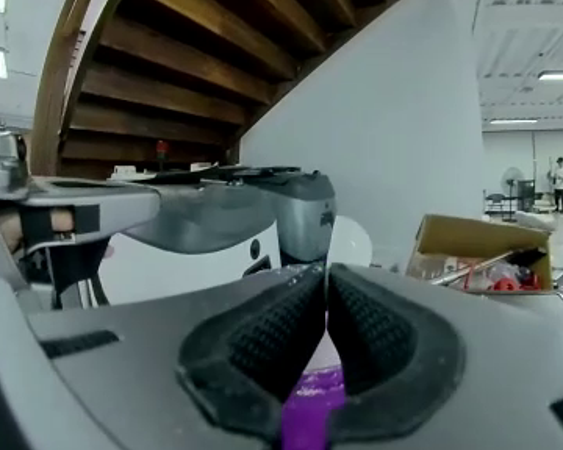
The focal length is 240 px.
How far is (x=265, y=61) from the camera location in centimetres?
116.3

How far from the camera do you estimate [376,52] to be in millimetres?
1134

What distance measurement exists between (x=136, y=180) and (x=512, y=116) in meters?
4.724

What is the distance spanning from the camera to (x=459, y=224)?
0.792 m

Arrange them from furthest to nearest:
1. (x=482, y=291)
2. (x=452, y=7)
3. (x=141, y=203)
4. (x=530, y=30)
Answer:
(x=530, y=30), (x=452, y=7), (x=482, y=291), (x=141, y=203)

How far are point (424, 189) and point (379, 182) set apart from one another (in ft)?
0.977

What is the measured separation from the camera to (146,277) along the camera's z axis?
0.471 m

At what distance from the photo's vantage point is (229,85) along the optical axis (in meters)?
1.258

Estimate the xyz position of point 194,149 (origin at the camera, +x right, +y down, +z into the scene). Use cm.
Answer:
(-73.5, -58.9, 187.6)

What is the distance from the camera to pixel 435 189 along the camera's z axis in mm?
1265

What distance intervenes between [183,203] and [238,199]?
0.445ft

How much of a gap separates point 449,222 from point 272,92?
144.8 centimetres

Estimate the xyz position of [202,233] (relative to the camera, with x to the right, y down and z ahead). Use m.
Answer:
(-0.162, 0.021, 0.500)

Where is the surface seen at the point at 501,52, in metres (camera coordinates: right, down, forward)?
(2.548, -1.858, 1.478)

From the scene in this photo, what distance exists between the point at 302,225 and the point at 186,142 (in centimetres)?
124.4

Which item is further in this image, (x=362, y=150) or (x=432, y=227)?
(x=362, y=150)

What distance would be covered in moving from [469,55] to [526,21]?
1113 millimetres

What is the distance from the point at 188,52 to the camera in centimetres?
98.6

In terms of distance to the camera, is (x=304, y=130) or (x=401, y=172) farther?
(x=304, y=130)

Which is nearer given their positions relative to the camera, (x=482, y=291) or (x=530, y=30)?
(x=482, y=291)

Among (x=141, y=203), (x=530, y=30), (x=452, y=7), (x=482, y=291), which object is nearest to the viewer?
(x=141, y=203)

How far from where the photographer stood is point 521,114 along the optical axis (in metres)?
2.299

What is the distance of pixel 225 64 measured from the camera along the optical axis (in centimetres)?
118.5
